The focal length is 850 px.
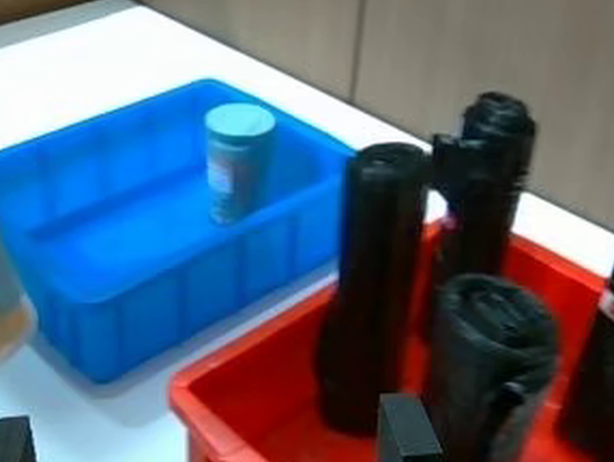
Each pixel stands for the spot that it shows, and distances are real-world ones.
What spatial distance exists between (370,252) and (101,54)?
53.6 centimetres

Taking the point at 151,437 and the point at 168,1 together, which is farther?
the point at 168,1

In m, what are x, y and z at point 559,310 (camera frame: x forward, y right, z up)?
(0.511, 0.142, -0.044)

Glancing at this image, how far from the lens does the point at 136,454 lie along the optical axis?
0.451 metres

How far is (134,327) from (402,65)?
14.75 inches

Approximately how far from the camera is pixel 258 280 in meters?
0.551

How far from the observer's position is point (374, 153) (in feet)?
1.316

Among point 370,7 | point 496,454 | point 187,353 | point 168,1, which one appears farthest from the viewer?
point 168,1

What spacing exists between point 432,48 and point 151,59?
298mm

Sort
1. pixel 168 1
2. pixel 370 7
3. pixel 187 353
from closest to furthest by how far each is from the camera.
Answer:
pixel 187 353 → pixel 370 7 → pixel 168 1

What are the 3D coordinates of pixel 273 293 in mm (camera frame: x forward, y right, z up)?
(570, -23, -41)

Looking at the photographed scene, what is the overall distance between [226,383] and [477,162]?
0.175 m

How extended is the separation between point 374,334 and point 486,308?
0.380 feet

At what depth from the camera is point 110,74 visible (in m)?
0.817

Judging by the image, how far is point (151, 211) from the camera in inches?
24.78

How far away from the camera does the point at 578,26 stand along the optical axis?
61.7 cm

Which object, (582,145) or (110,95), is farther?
(110,95)

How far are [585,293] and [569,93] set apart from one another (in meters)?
0.205

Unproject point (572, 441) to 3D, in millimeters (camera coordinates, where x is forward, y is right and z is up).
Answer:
(477, 138, -110)

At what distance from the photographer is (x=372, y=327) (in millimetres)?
431

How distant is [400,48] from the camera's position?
0.734 meters

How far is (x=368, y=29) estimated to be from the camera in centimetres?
75.0

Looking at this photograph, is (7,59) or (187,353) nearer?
(187,353)
